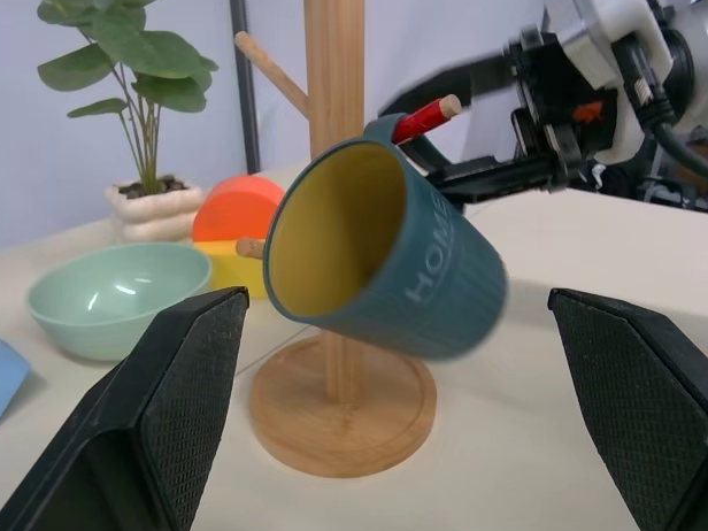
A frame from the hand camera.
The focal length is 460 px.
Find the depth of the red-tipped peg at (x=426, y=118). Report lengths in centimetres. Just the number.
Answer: 19.9
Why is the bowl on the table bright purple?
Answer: The bowl isn't purple; it's a pale mint green.
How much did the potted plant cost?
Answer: I can't tell the plant's price from a photo.
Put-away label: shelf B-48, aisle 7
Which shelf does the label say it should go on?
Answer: It should go on shelf B-48.
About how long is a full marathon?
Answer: A marathon is about 42.2 kilometres, or 26.2 miles, long.
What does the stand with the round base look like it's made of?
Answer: Light-coloured wood
